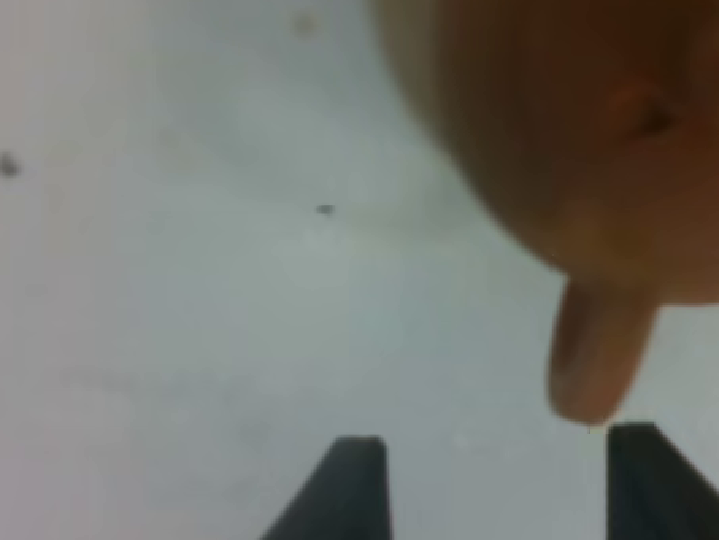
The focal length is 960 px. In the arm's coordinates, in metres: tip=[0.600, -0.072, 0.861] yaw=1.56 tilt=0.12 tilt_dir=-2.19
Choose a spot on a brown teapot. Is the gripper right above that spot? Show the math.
Brown teapot: at (699, 43)
Going straight down, the gripper lands at: (497, 215)
Gap right in the picture ≈ 0.029 m
Gap up in the picture ≈ 0.048 m
Picture right, in the arm's axes = (cos(yaw), sin(yaw)) = (cos(1.56), sin(1.56)) = (0.011, 1.000)
Picture up, in the arm's axes = (-sin(yaw), cos(yaw)) = (-1.000, 0.011)
Move = gap right * picture right + gap up * picture up = 0.029 * (0.011, 1.000) + 0.048 * (-1.000, 0.011) = (-0.048, 0.030) m
New position = tip + move = (0.600, -0.072) + (-0.048, 0.030) = (0.552, -0.042) m
Distance to move = sqrt((-0.048)^2 + 0.030^2) = 0.057 m
Lined up (within 0.02 m)? 0.057 >= 0.02, so no
